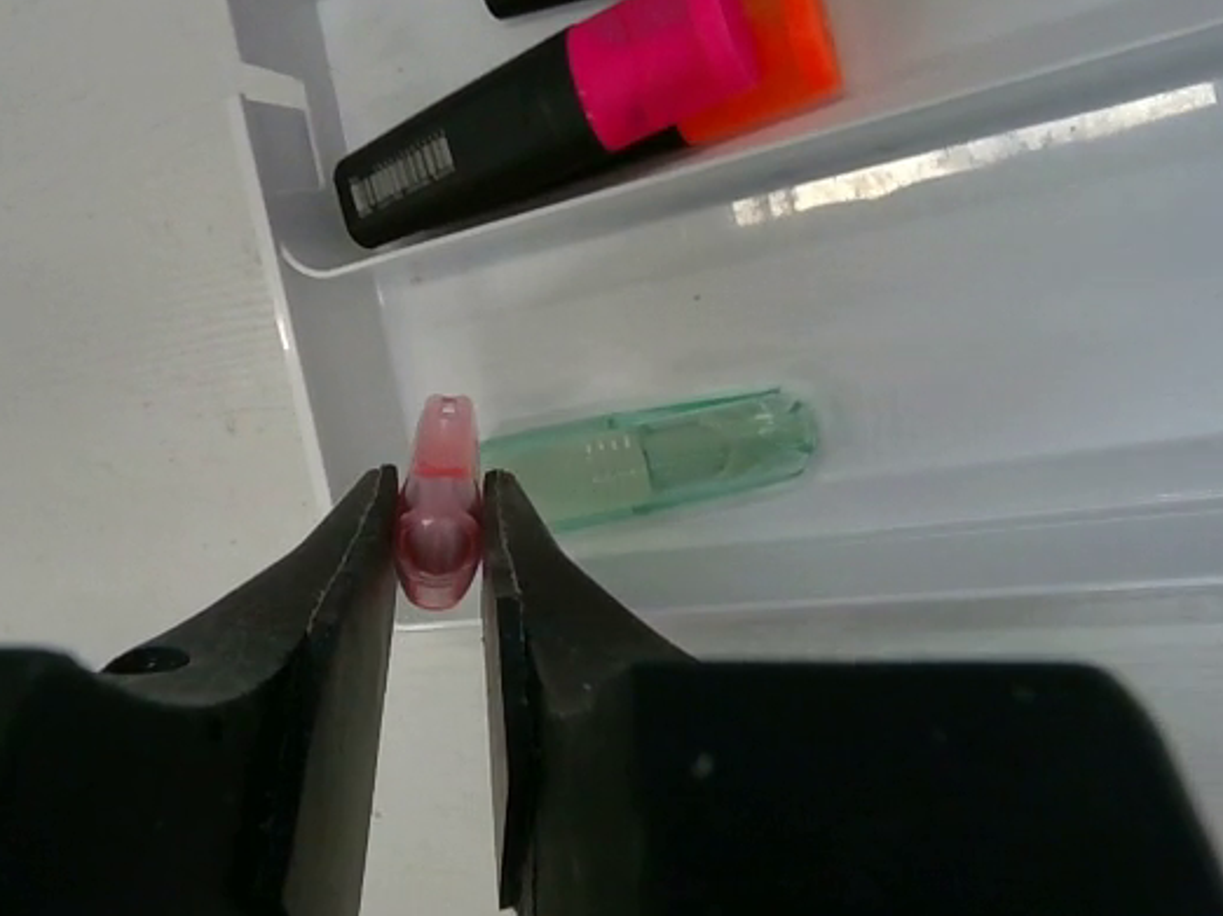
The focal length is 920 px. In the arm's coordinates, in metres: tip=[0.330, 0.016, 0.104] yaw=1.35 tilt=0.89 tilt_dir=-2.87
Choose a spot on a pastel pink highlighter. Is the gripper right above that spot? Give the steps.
Pastel pink highlighter: pixel (436, 549)
Where the gripper would land: (626, 420)
Error right in the picture: about 0.011 m (as if seen from straight overhead; perspective puts the point's pixel left of the landing spot)
Error up in the picture: about -0.003 m
Picture right, in the arm's axes = (cos(yaw), sin(yaw)) = (cos(1.35), sin(1.35)) = (0.219, 0.976)
Picture up, in the arm's axes = (-sin(yaw), cos(yaw)) = (-0.976, 0.219)
Move = error right * picture right + error up * picture up = 0.011 * (0.219, 0.976) + (-0.003) * (-0.976, 0.219) = (0.005, 0.010) m
Goal = tip + move = (0.330, 0.016) + (0.005, 0.010) = (0.335, 0.026) m
Distance to move = sqrt(0.005^2 + 0.010^2) = 0.011 m
Lined up (within 0.02 m)? 0.011 < 0.02, so yes
